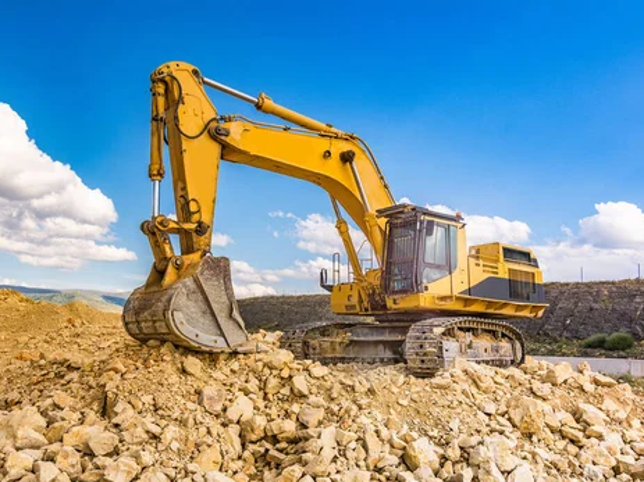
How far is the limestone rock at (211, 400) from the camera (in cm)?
558.4
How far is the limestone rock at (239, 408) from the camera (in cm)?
550.0
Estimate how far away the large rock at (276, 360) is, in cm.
638.7
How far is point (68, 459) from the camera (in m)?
4.82
